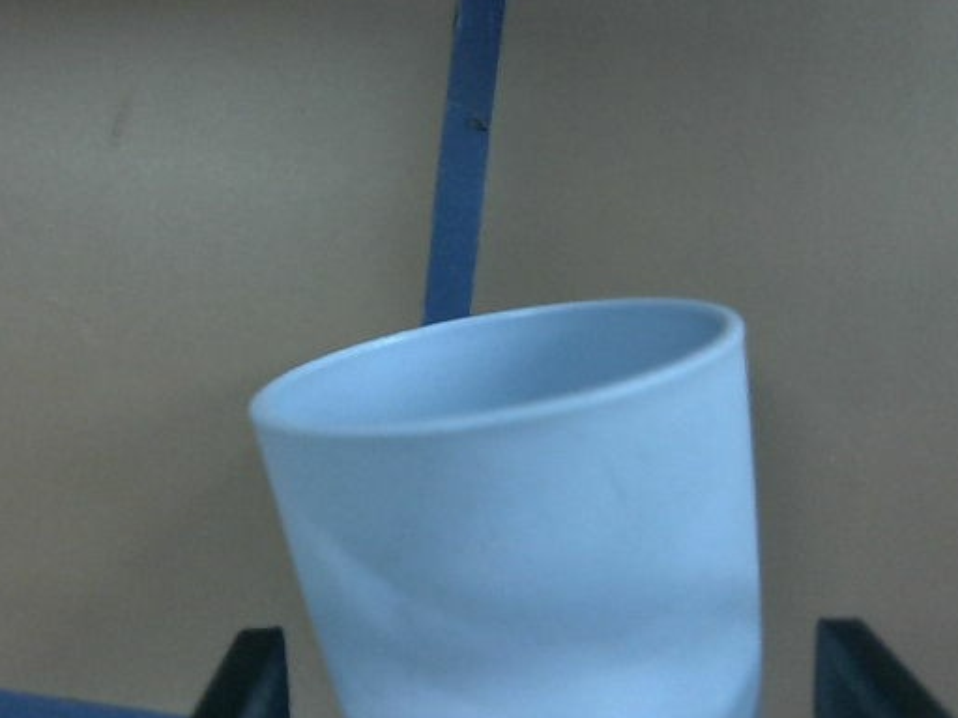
How do I reposition the tool tip sideways and up or down so it's aimed at the cup? (Unit: m) A rough figure will do. Tell me briefly.
0.01m left and 0.03m up.
